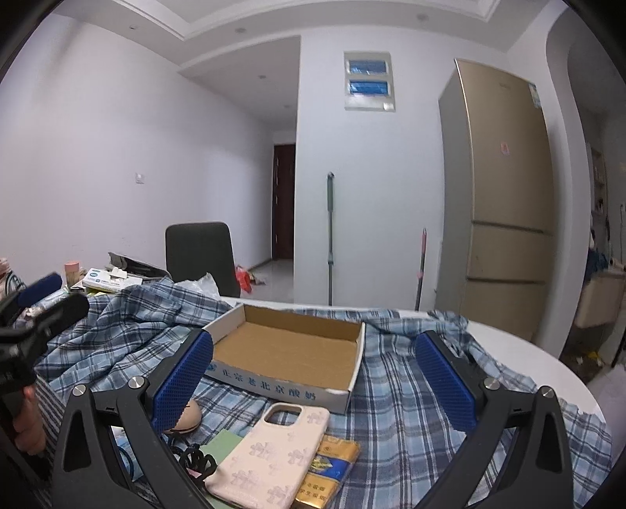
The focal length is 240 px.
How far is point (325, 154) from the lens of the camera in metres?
1.408

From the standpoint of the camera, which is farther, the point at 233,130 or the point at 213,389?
the point at 233,130

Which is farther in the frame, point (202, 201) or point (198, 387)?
point (202, 201)

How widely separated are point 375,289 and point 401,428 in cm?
132.5

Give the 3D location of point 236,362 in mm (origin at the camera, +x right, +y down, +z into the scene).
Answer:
(-115, 153, 330)

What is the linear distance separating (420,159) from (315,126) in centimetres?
69.7

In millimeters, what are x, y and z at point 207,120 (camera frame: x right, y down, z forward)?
(-1190, -1612, 2207)

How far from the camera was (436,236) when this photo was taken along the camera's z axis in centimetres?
134.0

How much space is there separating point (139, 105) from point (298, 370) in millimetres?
2200

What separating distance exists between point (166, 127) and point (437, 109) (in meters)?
2.212

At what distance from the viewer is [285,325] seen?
44.0cm

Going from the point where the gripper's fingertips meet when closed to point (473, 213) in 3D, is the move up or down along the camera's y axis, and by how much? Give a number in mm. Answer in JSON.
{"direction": "up", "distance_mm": 240}

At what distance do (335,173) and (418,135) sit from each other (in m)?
0.599

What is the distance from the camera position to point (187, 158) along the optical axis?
2039mm

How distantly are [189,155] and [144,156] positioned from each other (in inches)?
23.96

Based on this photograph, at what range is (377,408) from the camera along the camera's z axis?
248 mm

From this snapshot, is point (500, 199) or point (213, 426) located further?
point (500, 199)

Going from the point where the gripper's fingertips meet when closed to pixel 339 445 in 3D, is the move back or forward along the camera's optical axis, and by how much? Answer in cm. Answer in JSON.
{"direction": "forward", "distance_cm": 5.0}

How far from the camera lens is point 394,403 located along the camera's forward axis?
0.240 metres

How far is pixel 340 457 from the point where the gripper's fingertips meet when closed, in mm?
148

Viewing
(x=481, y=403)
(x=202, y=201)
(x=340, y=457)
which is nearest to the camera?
(x=481, y=403)

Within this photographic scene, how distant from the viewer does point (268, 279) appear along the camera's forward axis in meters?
3.330

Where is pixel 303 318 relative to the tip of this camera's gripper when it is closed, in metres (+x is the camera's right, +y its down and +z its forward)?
(-0.017, 0.066, 0.298)

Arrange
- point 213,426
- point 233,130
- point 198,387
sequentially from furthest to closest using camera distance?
point 233,130
point 198,387
point 213,426

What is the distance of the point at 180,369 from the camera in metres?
0.073

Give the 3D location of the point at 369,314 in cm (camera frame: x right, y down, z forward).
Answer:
(13.1, 12.1, 52.6)

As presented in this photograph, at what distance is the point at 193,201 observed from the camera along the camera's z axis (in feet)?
7.395
